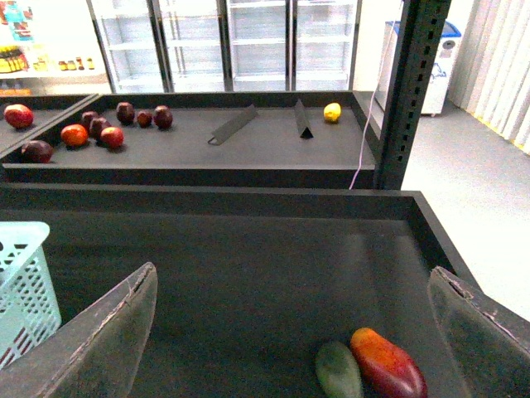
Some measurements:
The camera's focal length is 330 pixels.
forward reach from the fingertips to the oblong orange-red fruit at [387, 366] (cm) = 20
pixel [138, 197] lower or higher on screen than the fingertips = higher
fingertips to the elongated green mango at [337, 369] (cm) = 41
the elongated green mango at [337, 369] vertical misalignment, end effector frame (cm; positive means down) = 35
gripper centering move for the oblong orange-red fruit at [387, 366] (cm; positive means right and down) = (16, 35)
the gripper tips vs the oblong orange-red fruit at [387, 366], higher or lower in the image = higher
